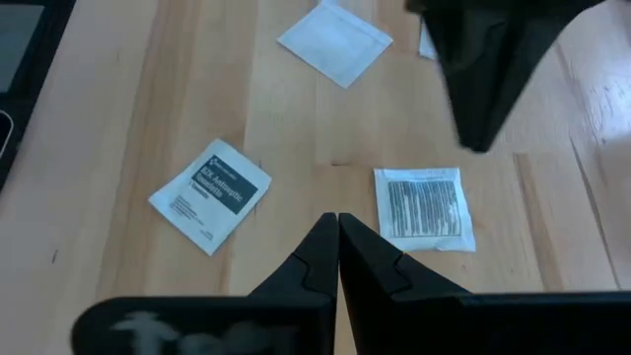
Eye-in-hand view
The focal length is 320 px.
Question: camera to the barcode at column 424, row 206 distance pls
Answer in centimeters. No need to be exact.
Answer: 19

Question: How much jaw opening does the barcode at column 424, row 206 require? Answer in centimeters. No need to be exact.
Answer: 4

